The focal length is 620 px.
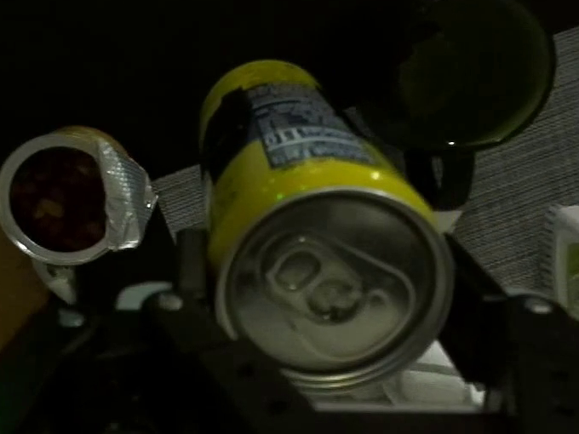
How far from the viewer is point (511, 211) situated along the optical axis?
49.5 centimetres

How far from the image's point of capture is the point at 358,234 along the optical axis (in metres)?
0.15

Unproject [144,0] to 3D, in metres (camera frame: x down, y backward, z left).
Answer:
(-0.150, -0.418, 0.100)

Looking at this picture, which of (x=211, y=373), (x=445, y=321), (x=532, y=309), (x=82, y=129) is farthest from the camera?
(x=82, y=129)

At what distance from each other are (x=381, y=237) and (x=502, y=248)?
0.38 metres

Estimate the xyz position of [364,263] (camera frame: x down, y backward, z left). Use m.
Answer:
(0.011, -0.153, -0.017)

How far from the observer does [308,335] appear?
156 mm

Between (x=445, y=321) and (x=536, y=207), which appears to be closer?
(x=445, y=321)

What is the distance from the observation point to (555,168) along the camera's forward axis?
0.49m

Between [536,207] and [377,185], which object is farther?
[536,207]

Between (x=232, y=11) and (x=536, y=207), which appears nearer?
(x=232, y=11)

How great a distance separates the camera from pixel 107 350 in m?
0.11

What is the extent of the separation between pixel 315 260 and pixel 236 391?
64 millimetres

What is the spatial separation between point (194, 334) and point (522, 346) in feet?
0.18

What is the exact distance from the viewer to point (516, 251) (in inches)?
19.82

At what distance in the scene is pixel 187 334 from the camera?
0.358 ft

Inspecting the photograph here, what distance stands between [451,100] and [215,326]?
274mm

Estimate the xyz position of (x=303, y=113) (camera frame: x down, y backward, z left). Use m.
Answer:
(-0.030, -0.181, -0.004)

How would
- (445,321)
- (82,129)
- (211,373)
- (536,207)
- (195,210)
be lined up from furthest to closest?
(536,207)
(195,210)
(82,129)
(445,321)
(211,373)

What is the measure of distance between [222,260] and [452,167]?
264 mm

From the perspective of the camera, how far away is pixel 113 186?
380 mm

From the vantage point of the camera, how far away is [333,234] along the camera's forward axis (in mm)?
150
